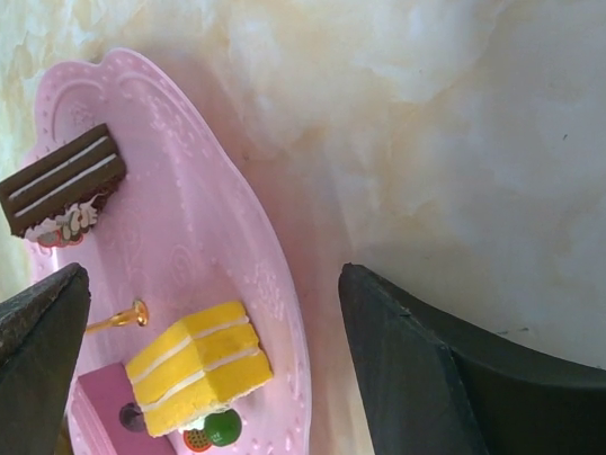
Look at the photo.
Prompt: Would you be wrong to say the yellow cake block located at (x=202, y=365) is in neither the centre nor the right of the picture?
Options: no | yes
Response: no

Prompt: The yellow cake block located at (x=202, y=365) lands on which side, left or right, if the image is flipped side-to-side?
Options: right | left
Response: right

